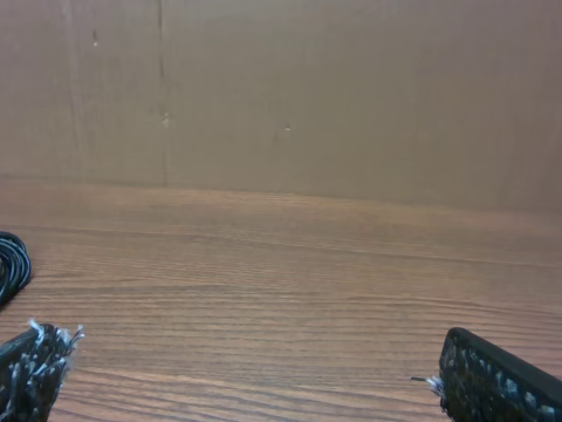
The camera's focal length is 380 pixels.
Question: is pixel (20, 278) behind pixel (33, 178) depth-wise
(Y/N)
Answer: N

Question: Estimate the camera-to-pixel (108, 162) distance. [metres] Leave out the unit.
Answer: 0.613

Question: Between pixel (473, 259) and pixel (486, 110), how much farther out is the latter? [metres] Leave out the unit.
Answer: 0.089

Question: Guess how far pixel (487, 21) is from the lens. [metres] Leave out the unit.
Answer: 0.527

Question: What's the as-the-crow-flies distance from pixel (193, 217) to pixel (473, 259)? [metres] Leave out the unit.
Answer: 0.371

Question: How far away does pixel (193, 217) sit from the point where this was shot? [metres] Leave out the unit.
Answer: 0.535

